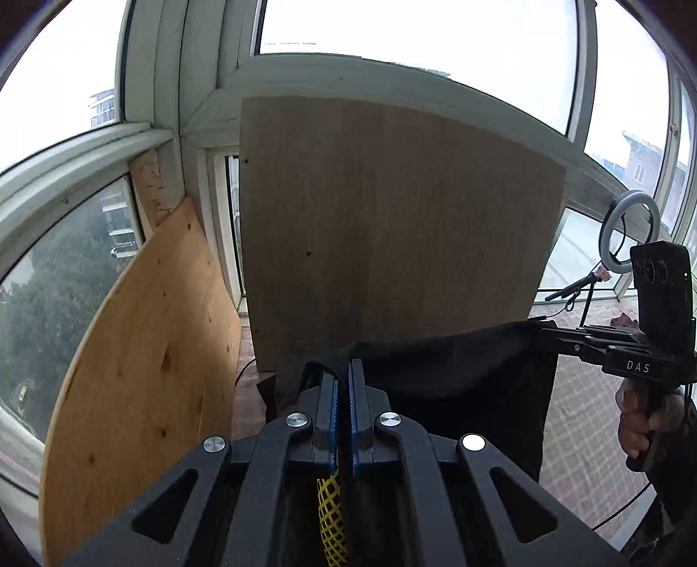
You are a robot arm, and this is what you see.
Operator: Please verify whether the lens is less than 400 millimetres from pixel (x=268, y=176). Yes or no?
Robot: Yes
Operator: Please verify whether the lens is less than 500 millimetres from pixel (x=224, y=107). Yes or no?
Robot: Yes
Operator: Please verify whether the lens is less than 540 millimetres from pixel (x=196, y=340). Yes or no?
Robot: Yes
Operator: Please verify whether the lens is less than 500 millimetres from pixel (x=407, y=262). Yes or no?
Robot: Yes
